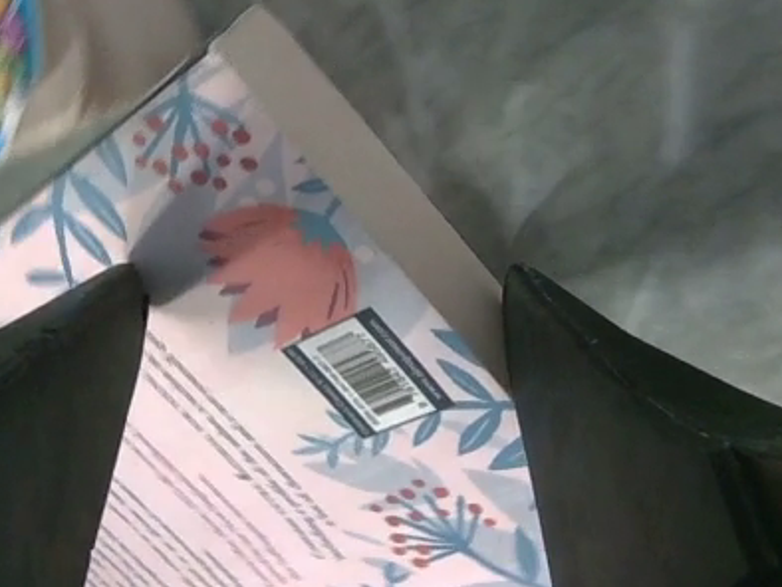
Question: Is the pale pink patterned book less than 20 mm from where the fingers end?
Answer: no

